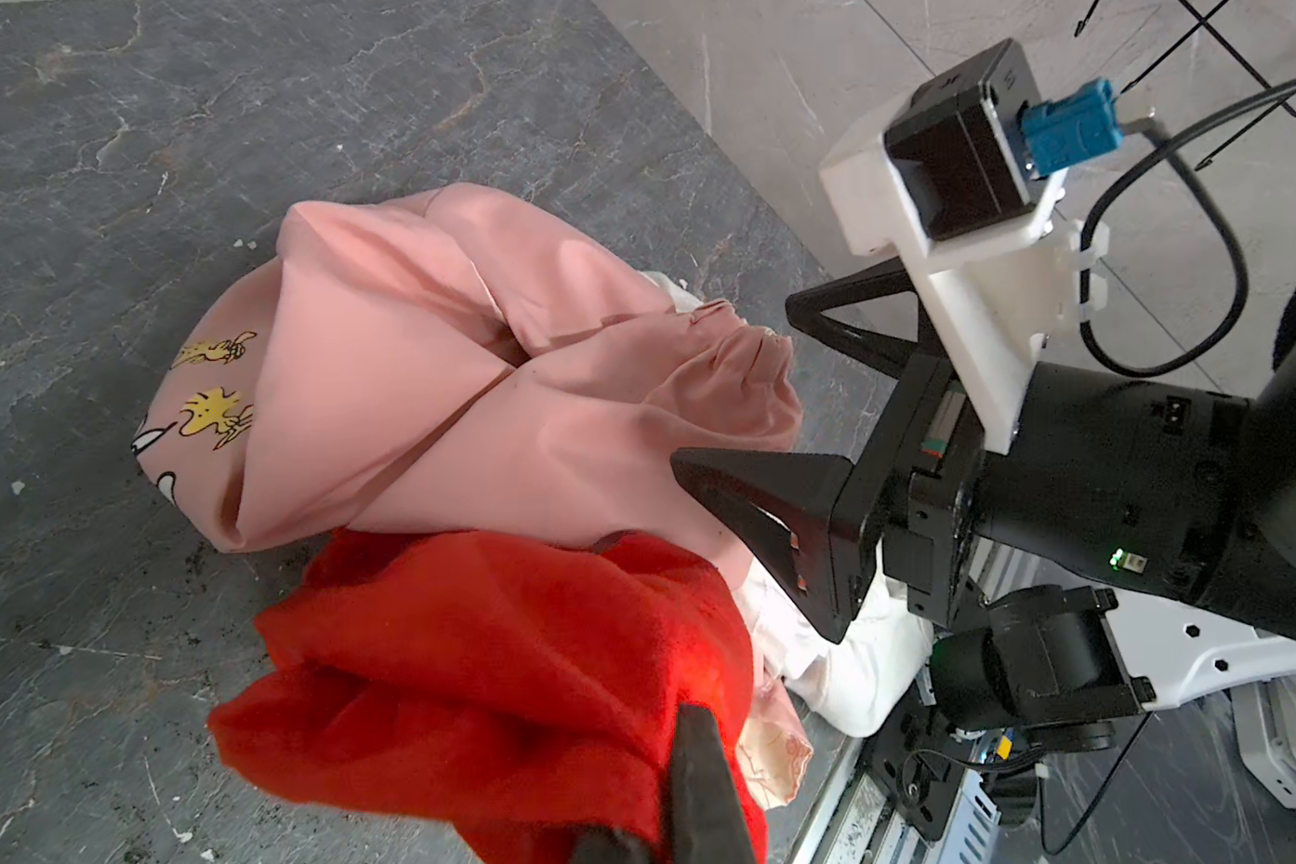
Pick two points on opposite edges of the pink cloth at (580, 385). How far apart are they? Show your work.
Actual size ≈ 28.4 cm
Opposite edges: (179, 355), (798, 402)
Apparent size = √((798 − 179)² + (402 − 355)²) = 621 px
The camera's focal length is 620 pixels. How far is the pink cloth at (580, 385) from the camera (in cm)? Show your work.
Depth = focal length × actual size ÷ apparent size = 620 × 28.4 ÷ 621 = 28.4 cm
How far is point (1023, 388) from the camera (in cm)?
18.0
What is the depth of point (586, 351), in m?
0.30
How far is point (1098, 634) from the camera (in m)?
0.36
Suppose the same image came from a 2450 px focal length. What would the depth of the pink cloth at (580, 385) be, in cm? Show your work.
Depth = focal length × actual size ÷ apparent size = 2450 × 28.4 ÷ 621 = 112.0 cm
